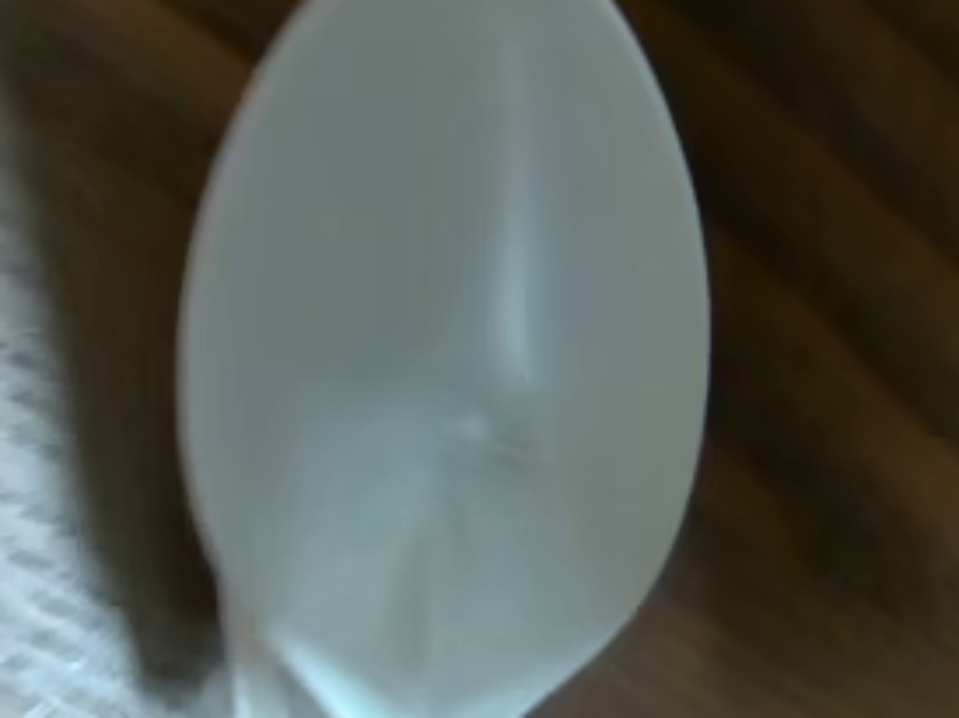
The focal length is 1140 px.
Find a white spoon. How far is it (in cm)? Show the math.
Location: (442, 285)
Endpoints: (187, 467), (694, 467)
Apparent size = 694 - 187 = 507 px
Real size ≈ 3.9 cm
Depth = focal length * real size / apparent size = 1140 * 3.9 / 507 = 8.8 cm
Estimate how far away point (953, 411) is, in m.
0.095
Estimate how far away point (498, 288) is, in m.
0.083
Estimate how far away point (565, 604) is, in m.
0.092
